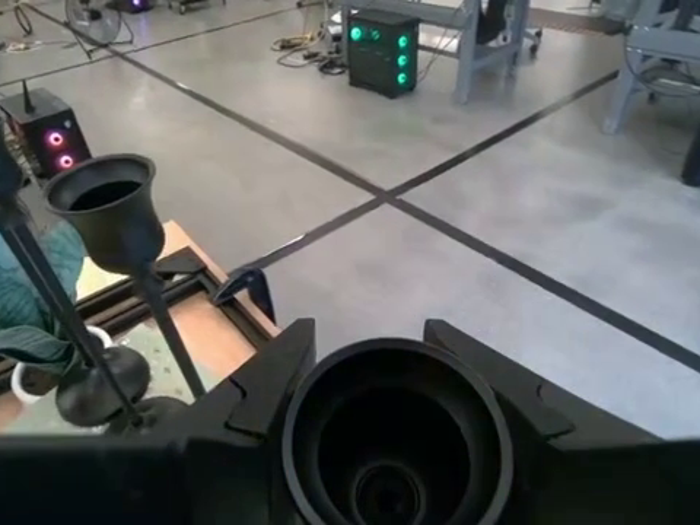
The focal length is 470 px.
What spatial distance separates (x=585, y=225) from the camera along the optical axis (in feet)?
7.061

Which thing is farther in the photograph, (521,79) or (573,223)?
(521,79)

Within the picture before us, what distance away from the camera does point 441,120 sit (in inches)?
119.55

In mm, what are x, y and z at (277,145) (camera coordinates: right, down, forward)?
(-440, -715, 2871)

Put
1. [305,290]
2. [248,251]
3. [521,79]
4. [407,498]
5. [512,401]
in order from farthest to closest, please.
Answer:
1. [521,79]
2. [248,251]
3. [305,290]
4. [407,498]
5. [512,401]

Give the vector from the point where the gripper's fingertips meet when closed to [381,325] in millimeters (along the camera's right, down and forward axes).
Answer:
(106, 211, 1617)

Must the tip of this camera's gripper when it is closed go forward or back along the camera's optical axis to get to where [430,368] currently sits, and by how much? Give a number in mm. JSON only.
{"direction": "back", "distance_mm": 29}

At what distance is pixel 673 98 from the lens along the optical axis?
10.316 ft

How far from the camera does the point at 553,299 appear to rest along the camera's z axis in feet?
5.913

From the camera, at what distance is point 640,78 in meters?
2.839

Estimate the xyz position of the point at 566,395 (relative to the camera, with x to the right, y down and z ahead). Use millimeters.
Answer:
(32, 20, 71)

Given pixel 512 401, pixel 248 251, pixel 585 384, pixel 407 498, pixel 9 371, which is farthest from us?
pixel 248 251

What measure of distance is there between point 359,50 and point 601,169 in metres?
1.828

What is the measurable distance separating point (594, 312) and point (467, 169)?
109.1cm

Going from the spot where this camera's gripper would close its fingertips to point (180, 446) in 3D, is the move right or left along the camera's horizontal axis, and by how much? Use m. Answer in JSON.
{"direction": "left", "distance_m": 0.019}

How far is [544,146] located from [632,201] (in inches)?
24.83

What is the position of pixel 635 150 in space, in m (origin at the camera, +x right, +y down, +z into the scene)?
(1.570, -0.615, 2.657)

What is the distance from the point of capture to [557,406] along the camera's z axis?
0.067m

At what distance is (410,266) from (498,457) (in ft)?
6.298

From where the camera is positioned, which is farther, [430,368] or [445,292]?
[445,292]

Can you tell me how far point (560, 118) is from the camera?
300.5cm

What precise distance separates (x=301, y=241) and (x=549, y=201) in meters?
1.202

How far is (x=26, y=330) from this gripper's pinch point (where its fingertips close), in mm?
378

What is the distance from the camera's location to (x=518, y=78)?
3542 millimetres

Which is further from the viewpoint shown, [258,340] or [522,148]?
[522,148]

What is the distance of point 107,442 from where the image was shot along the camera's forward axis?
1.37 inches

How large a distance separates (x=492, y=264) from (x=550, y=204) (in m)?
0.562
